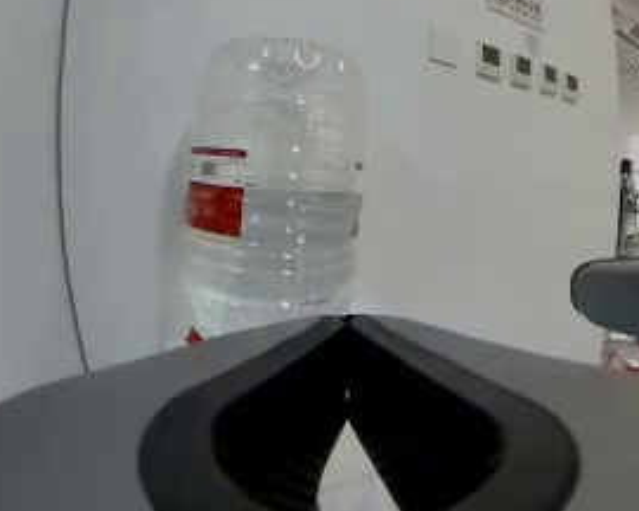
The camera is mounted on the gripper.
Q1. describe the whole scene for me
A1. a dark gripper is in the foreground, facing a plain white wall. behind it on the left are big clear plastic water bottles with red and white labels, seemingly stacked up. a row of small control panels is mounted on the wall at the upper right, and a grey rounded object pokes in from the right edge.

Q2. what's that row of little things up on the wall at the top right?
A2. small white wall panels with dark screens

Q3. I want to know how far the bottle at column 270, row 190 is from the surface at column 524, row 67. Report lengths in centimetres. Format: JSON
A3. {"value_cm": 90.0}

Q4. At what distance from the camera does the surface at column 69, row 301 appear? Report lengths in centimetres. Format: JSON
A4. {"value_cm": 57.9}

Q5. So how far away from us is the bottle at column 270, row 190 in this picture? Report lengths in centimetres. Format: JSON
A5. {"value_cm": 42.0}

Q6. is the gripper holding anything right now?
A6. no, there's nothing visible between its fingers.

